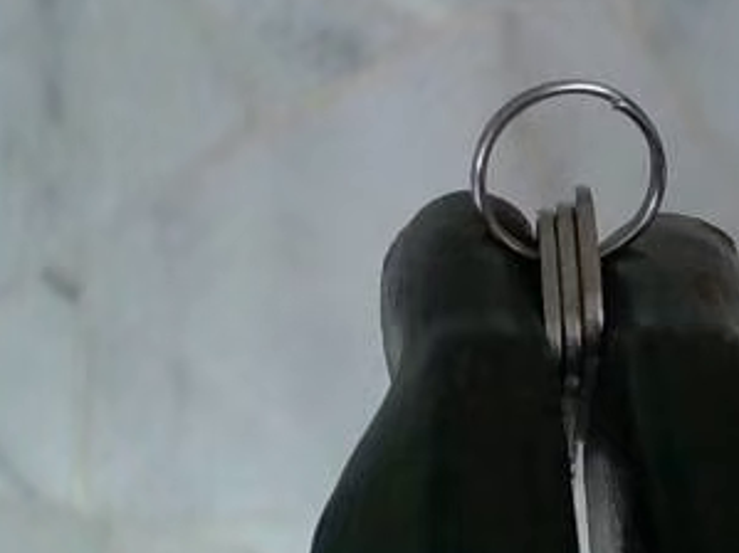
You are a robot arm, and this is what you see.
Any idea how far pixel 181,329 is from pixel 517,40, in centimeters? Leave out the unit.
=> 31.7
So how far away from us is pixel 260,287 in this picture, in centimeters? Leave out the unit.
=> 72.4
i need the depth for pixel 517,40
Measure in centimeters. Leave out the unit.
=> 65.1
